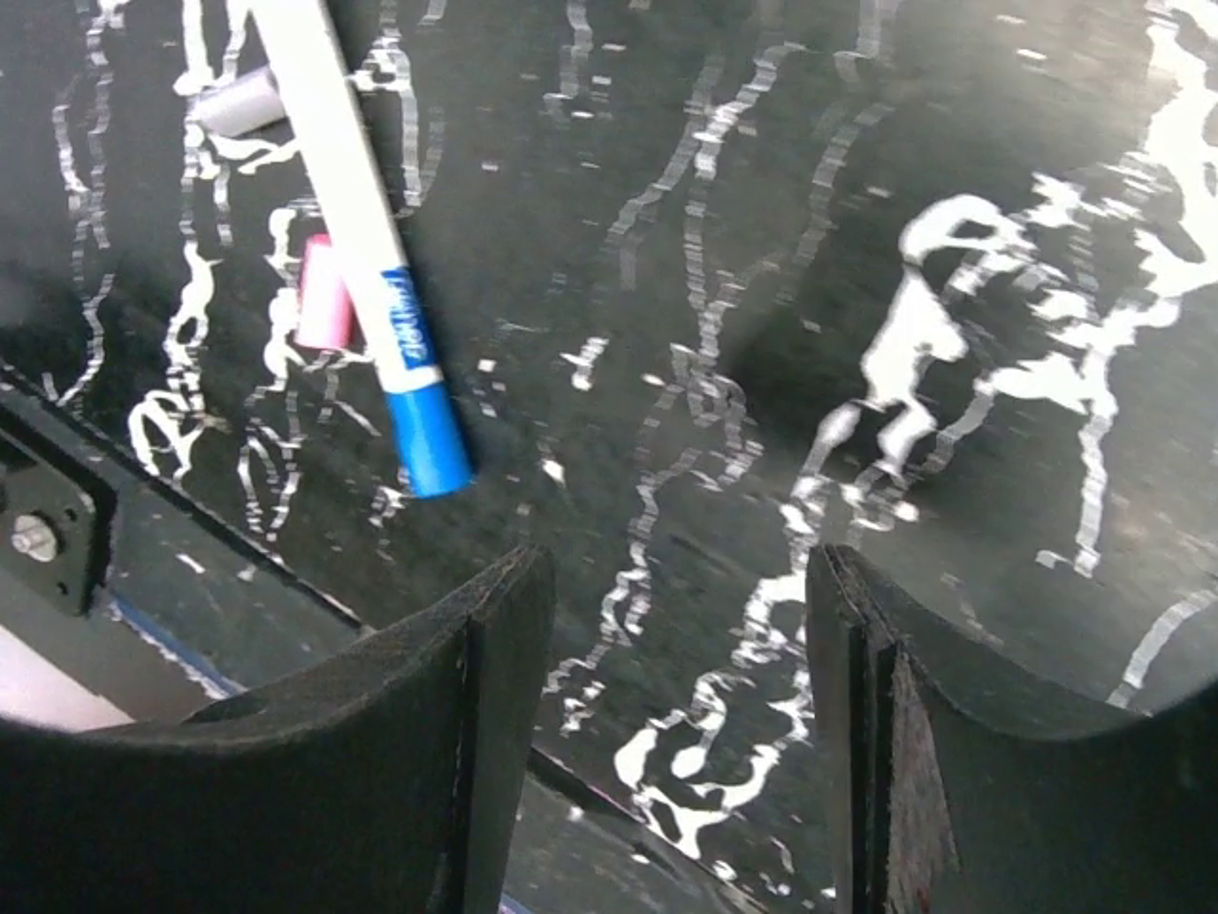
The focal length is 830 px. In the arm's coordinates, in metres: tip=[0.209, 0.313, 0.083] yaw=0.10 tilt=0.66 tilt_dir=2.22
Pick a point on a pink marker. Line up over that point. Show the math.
Pink marker: at (322, 294)
Going straight down, the gripper lands at: (785, 453)
Error right in the image ≈ -0.131 m
Error up in the image ≈ 0.035 m
Image right, in the arm's axes = (cos(yaw), sin(yaw)) = (cos(0.10), sin(0.10)) = (0.995, 0.100)
Image up, in the arm's axes = (-sin(yaw), cos(yaw)) = (-0.100, 0.995)
Move = error right × image right + error up × image up = -0.131 × (0.995, 0.100) + 0.035 × (-0.100, 0.995) = (-0.134, 0.022) m
Goal = tip + move = (0.209, 0.313) + (-0.134, 0.022) = (0.075, 0.335) m
Length of the move = √((-0.134)² + 0.022²) = 0.136 m
Already lined up (within 0.02 m)? 0.136 ≥ 0.02, so no
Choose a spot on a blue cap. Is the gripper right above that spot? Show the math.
Blue cap: at (434, 457)
Going straight down, the gripper lands at: (785, 453)
Error right in the image ≈ -0.096 m
Error up in the image ≈ -0.008 m
Image right, in the arm's axes = (cos(yaw), sin(yaw)) = (cos(0.10), sin(0.10)) = (0.995, 0.100)
Image up, in the arm's axes = (-sin(yaw), cos(yaw)) = (-0.100, 0.995)
Move = error right × image right + error up × image up = -0.096 × (0.995, 0.100) + (-0.008) × (-0.100, 0.995) = (-0.095, -0.018) m
Goal = tip + move = (0.209, 0.313) + (-0.095, -0.018) = (0.114, 0.295) m
Length of the move = √((-0.095)² + (-0.018)²) = 0.097 m
Lined up (within 0.02 m)? 0.097 ≥ 0.02, so no
